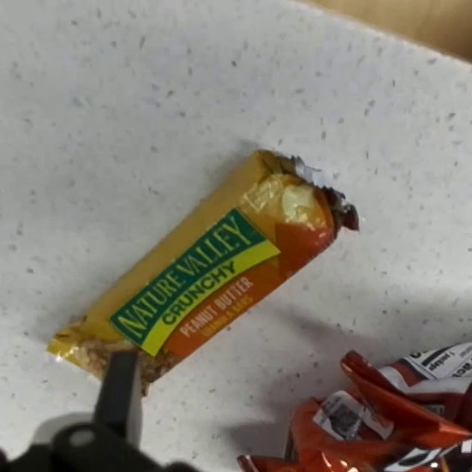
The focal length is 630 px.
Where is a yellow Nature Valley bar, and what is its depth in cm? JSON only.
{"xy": [267, 221], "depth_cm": 22.4}
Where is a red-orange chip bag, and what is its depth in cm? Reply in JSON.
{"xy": [389, 446], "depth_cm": 23.7}
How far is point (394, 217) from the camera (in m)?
0.24
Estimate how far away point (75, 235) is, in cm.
25.0
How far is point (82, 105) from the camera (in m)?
0.22
